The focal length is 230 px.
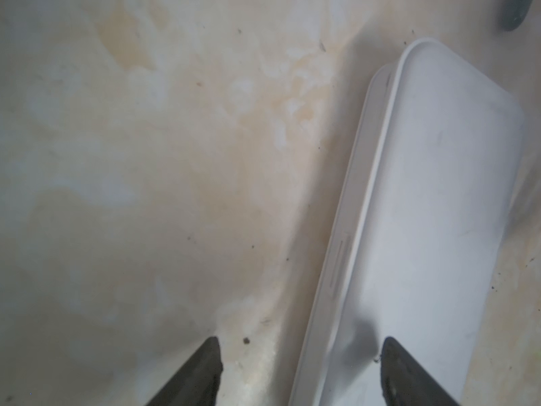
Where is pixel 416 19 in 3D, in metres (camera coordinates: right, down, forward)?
(0.079, -0.093, 0.120)

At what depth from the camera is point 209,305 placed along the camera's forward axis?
0.320ft

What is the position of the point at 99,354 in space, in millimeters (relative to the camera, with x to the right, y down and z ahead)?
(-63, 53, 89)

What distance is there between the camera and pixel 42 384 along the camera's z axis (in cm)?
8.5

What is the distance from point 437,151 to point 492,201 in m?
0.047

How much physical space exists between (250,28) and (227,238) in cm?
8.3

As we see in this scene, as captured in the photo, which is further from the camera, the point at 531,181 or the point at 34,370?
the point at 531,181

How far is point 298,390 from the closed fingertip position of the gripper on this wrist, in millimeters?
24

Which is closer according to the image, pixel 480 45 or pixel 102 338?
pixel 102 338

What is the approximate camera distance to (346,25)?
110 millimetres

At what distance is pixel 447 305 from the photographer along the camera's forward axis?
9.9cm

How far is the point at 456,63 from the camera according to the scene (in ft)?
0.301

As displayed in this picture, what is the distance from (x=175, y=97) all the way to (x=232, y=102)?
2.2 cm

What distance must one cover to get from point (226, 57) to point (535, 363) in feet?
1.026

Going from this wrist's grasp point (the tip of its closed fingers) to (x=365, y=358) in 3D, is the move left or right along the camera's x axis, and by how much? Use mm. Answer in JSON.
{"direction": "right", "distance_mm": 28}

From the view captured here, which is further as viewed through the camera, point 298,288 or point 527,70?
point 527,70

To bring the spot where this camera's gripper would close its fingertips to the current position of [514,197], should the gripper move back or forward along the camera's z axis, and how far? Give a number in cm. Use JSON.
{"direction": "forward", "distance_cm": 5.4}

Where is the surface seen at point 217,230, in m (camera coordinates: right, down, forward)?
(-0.022, 0.011, 0.099)

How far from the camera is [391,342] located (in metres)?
0.081

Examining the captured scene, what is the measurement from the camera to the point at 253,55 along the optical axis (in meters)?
0.100

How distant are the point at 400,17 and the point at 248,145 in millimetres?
104

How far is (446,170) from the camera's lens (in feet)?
0.309

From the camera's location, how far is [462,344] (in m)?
0.104

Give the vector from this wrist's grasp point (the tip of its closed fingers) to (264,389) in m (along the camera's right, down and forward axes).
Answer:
(-0.013, 0.027, 0.011)

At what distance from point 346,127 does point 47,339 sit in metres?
0.143
